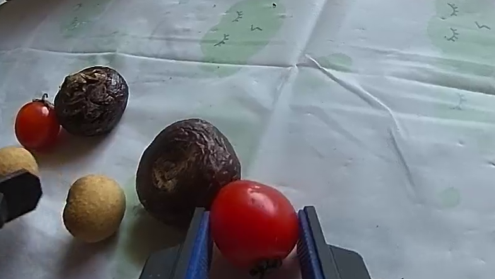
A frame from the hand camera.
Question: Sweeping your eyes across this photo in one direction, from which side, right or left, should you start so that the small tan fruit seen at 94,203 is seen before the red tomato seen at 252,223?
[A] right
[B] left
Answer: [B]

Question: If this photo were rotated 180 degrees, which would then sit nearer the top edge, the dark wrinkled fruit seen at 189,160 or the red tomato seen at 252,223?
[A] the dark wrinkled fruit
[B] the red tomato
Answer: [B]

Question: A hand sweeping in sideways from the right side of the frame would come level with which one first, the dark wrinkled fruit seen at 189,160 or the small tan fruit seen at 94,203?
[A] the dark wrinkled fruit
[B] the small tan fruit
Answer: [A]

